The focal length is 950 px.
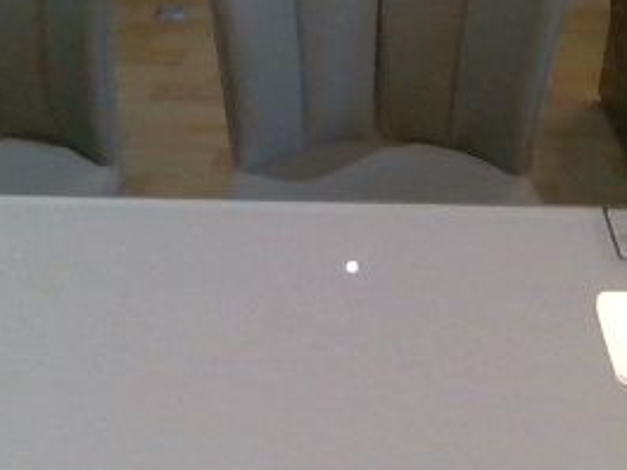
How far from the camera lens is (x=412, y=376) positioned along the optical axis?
640mm

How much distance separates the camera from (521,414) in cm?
61.0

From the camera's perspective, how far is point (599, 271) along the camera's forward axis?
74.0cm

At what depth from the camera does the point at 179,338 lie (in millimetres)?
676

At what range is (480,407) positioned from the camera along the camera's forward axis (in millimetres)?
614

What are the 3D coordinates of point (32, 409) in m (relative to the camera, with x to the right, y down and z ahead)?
(-0.183, 0.113, 0.611)

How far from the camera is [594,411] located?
61.2 centimetres

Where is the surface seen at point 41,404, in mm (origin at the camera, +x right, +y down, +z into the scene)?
(-178, 111, 615)

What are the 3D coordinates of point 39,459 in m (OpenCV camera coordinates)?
(-0.167, 0.137, 0.573)

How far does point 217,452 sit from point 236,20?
680 millimetres

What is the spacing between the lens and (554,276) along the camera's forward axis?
735 millimetres

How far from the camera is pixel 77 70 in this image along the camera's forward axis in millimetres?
1229

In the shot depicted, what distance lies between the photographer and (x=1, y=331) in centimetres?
68.2
